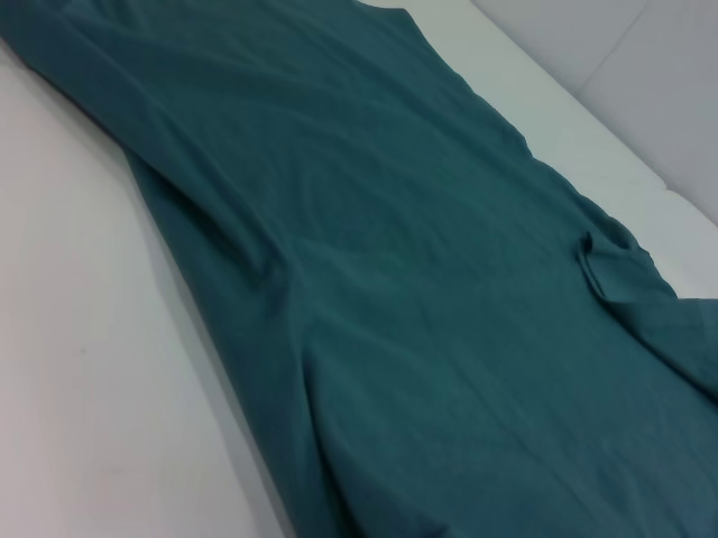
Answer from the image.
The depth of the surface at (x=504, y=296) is 431 millimeters.
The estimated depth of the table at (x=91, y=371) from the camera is 240 millimeters.
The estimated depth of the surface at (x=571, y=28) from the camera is 1015 millimeters.
